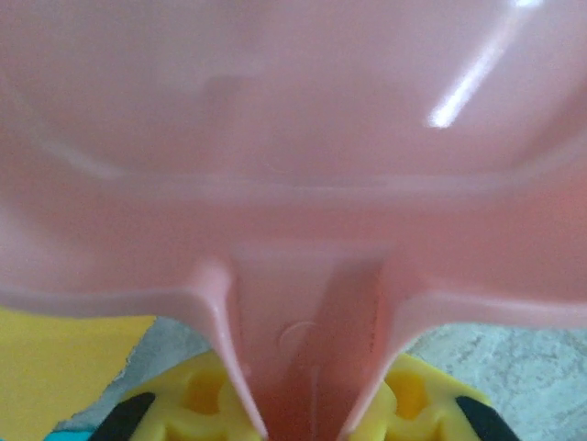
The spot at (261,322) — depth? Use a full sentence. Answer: Looking through the camera, the spot at (261,322) is about 6.2 centimeters away.
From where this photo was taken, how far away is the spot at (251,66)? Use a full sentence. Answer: In this image, the depth of the spot at (251,66) is roughly 7.2 centimeters.
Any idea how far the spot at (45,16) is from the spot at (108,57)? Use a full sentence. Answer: A string stretched from the spot at (45,16) to the spot at (108,57) would measure 1.3 centimeters.
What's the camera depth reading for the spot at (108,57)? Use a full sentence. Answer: The spot at (108,57) has a depth from the camera of 7.1 centimeters.
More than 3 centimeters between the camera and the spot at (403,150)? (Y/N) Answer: Y
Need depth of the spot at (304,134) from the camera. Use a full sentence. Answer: From the look of it, the spot at (304,134) is 7.5 centimeters from the camera.
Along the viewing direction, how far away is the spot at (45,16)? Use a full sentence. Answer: From the look of it, the spot at (45,16) is 6.9 centimeters from the camera.
